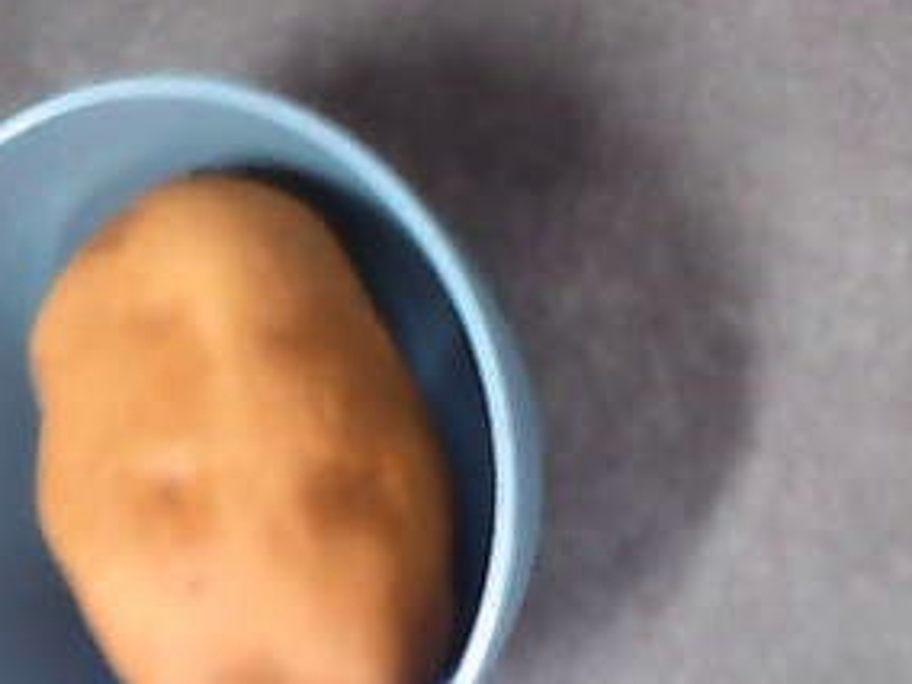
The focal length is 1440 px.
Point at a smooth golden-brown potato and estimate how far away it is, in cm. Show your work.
Pixel: (242, 464)
Edges: (55, 556), (411, 385)
Apparent span = √((411 − 55)² + (556 − 385)²) = 395 px
Real span ≈ 6.2 cm
Distance = focal length × real span / apparent span = 1440 × 6.2 / 395 = 22.6 cm
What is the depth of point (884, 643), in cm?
24.4
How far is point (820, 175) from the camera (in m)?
0.24
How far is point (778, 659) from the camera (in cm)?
25.0
